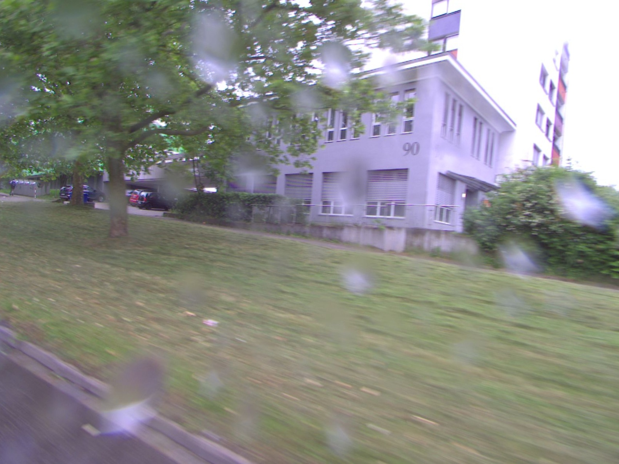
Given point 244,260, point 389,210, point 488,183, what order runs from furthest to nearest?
point 488,183
point 389,210
point 244,260

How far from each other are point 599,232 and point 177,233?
14537 millimetres

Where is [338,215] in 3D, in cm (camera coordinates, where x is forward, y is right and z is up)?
(2034, 154, 84)

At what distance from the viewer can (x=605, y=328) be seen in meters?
5.53

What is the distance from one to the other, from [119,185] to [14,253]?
3.17 metres

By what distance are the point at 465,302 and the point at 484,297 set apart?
2.40 ft

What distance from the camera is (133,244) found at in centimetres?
1055

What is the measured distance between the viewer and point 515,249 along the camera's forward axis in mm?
13357

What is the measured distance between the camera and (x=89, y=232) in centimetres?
1297

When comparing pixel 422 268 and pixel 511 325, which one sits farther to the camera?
pixel 422 268

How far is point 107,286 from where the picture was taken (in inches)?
240

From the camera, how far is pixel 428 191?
56.0 ft

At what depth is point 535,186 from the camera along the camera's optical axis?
13336 millimetres

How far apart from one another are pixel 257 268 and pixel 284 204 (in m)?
11.8

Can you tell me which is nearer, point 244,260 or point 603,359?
point 603,359

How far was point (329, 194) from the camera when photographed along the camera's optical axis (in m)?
21.0

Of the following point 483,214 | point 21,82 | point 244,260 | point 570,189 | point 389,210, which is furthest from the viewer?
point 389,210

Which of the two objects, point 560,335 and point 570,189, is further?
point 570,189

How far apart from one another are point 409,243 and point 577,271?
19.5ft

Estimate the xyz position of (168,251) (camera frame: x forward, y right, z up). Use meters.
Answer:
(10.01, -3.64, -0.48)

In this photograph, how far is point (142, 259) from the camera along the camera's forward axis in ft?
29.0

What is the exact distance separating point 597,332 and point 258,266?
6.23 m

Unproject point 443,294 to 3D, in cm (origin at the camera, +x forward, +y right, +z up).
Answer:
(676, 241, -109)
